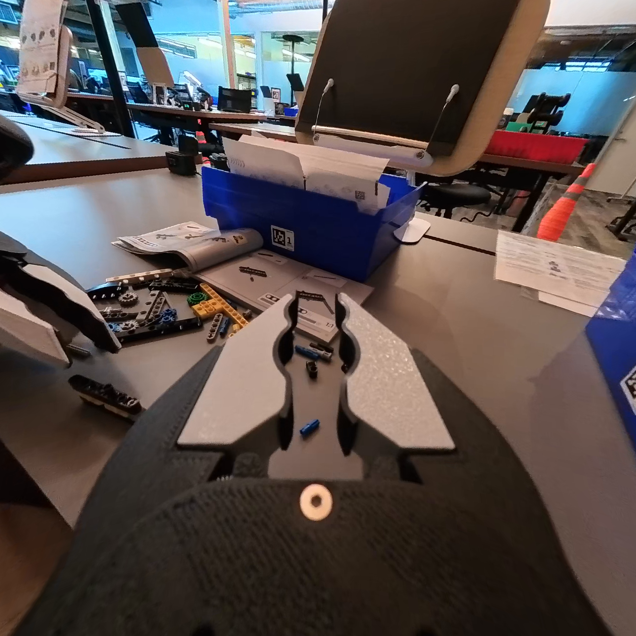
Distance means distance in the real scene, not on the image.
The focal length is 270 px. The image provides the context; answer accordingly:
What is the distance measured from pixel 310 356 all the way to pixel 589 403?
0.802 feet

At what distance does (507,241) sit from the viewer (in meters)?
0.546

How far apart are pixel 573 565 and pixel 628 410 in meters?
0.148

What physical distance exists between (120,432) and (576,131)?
7.206 metres

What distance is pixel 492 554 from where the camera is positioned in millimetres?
44

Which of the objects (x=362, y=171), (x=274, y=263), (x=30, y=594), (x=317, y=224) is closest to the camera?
(x=30, y=594)

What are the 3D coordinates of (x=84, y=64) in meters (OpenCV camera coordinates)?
(-3.298, -3.588, 3.771)

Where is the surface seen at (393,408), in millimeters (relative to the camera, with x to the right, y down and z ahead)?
(21, 25, 72)

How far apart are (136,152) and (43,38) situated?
0.556 m

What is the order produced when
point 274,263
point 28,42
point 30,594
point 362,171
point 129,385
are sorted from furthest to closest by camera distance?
point 28,42 > point 274,263 > point 362,171 > point 129,385 > point 30,594

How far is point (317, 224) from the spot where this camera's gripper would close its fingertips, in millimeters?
218

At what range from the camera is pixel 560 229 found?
228.2 cm

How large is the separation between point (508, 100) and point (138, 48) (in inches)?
120.69

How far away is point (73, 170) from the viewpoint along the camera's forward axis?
0.652 meters

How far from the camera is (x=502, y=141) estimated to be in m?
1.368

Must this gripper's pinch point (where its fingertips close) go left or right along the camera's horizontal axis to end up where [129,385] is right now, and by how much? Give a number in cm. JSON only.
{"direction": "left", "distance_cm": 14.6}

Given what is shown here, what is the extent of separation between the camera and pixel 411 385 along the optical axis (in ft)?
0.260

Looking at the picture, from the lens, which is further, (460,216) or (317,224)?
(460,216)

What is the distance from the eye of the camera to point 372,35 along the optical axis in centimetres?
42.4

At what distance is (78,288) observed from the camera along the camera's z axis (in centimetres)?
22.0

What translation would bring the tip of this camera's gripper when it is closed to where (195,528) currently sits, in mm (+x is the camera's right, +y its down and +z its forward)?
(-21, 51, -106)

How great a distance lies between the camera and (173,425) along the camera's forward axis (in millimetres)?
68

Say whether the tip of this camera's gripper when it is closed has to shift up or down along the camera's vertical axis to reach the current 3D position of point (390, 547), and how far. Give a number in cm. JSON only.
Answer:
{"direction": "down", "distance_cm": 5.3}

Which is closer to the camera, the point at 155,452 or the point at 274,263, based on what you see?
the point at 155,452

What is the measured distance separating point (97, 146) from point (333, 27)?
0.822m

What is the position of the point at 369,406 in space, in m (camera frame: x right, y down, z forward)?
(0.014, 0.024, 0.073)

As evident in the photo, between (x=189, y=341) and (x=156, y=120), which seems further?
(x=156, y=120)
